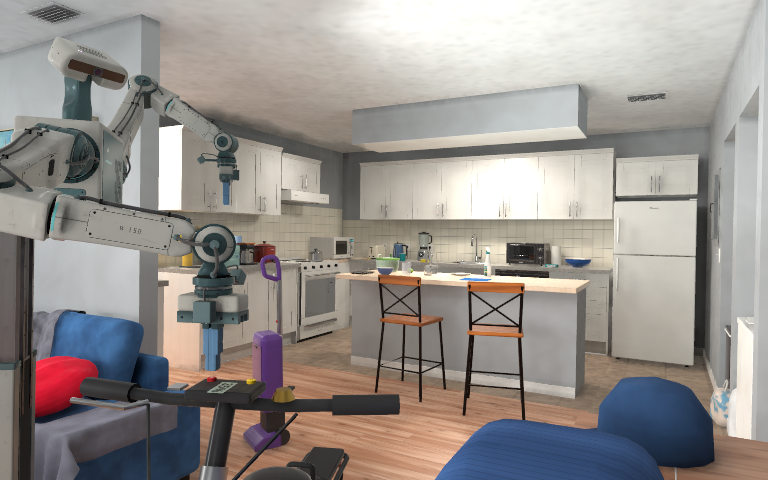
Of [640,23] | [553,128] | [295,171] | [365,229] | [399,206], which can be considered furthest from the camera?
[365,229]

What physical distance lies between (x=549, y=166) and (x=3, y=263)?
18.261 feet

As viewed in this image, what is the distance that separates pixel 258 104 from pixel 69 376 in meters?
3.15

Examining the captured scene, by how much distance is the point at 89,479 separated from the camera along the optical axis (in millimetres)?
2093

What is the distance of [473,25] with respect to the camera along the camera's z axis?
295.0 cm

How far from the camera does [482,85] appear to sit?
4132mm

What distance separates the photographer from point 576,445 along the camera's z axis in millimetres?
663

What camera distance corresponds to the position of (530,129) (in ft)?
13.82

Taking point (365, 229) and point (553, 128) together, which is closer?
point (553, 128)

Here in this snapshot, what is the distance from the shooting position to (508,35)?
309.0cm

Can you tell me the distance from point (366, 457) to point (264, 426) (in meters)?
0.64

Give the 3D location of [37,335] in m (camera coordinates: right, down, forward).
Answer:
(-1.894, 0.522, 2.859)

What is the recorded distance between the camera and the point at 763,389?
7.945ft

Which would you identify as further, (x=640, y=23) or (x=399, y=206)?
(x=399, y=206)

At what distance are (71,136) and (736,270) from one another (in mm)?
3582

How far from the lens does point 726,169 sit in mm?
4068

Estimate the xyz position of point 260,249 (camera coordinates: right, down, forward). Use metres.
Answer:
(-1.355, 0.104, 5.738)

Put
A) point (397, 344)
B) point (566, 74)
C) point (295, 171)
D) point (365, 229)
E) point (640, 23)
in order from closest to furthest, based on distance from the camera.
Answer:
point (640, 23), point (566, 74), point (397, 344), point (295, 171), point (365, 229)

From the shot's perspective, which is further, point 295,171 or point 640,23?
point 295,171

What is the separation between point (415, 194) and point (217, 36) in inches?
155.43

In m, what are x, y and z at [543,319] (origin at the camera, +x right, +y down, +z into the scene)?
(1.269, 0.633, 4.161)

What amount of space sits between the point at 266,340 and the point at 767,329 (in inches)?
99.61

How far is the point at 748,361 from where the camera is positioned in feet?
8.83
